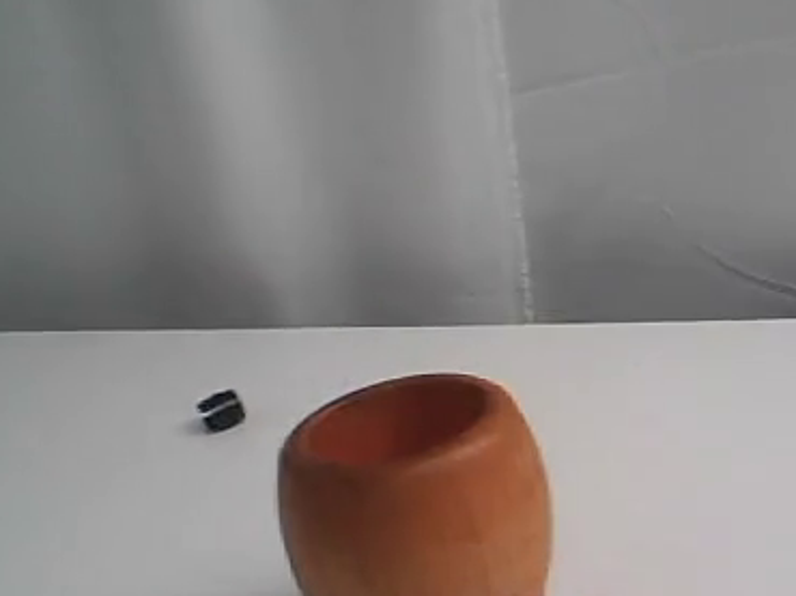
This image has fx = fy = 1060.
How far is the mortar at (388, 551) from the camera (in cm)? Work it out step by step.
Real size ≈ 10.2 cm
Endpoints: (294, 577), (552, 506)
Apparent size = √((552 - 294)² + (577 - 506)²) = 268 px
Depth = focal length × real size / apparent size = 1060 × 10.2 / 268 = 40.3 cm
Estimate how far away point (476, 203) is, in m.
0.83
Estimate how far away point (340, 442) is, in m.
0.43
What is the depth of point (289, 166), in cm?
86.4
